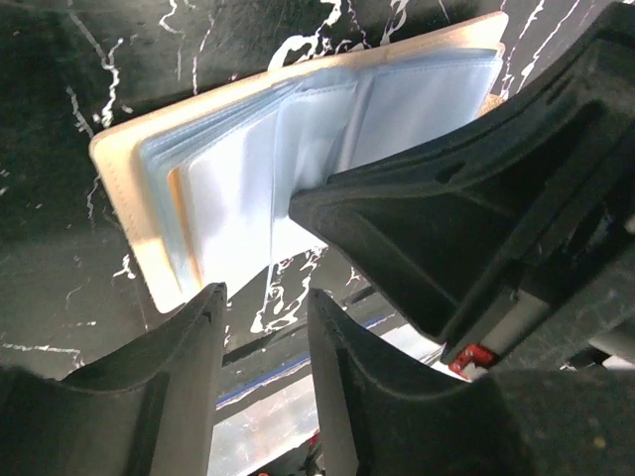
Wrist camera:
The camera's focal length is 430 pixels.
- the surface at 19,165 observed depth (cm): 10.7
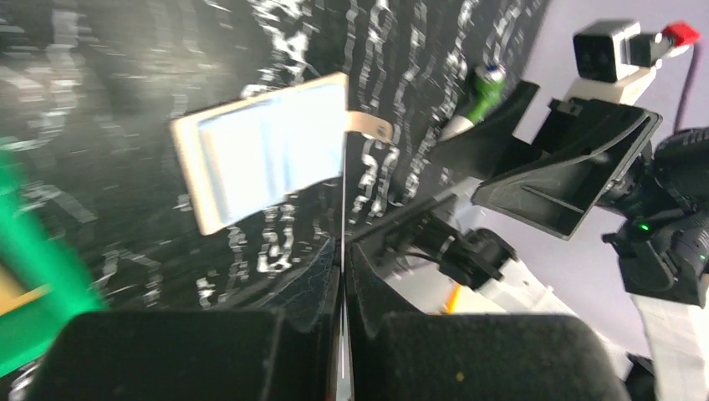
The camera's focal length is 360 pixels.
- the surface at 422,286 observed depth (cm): 78.7
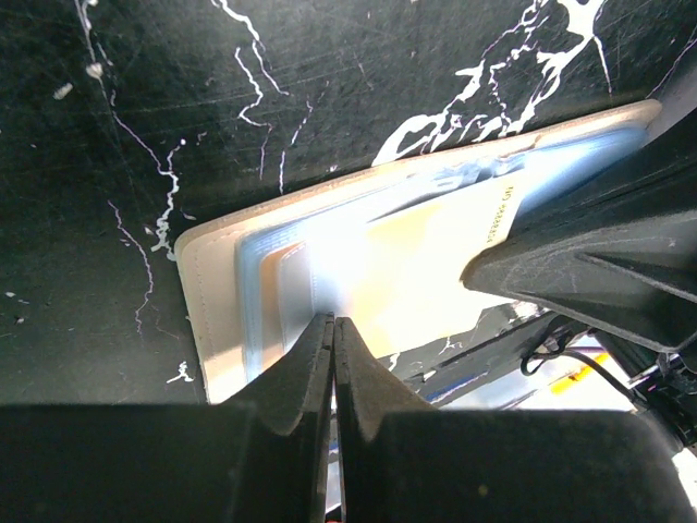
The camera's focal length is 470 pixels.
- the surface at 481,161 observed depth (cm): 12.9
